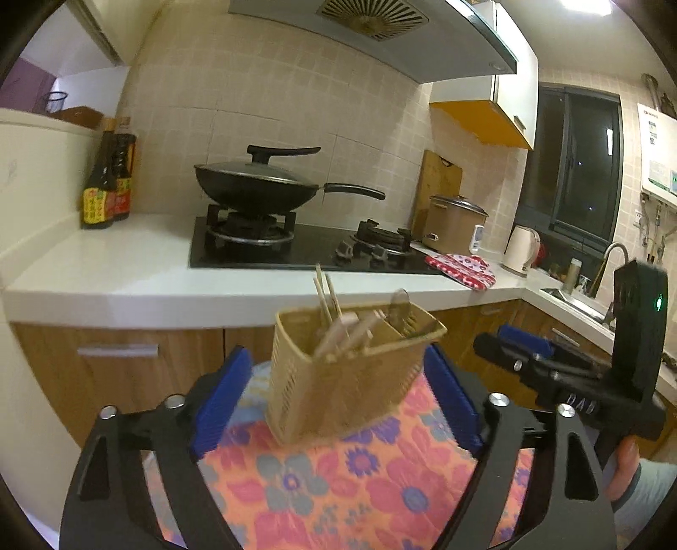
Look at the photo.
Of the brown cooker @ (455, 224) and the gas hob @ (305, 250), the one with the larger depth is the brown cooker.
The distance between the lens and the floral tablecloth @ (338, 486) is 21 cm.
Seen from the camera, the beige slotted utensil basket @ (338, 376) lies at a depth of 21 cm.
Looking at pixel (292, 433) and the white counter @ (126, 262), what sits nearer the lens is pixel (292, 433).
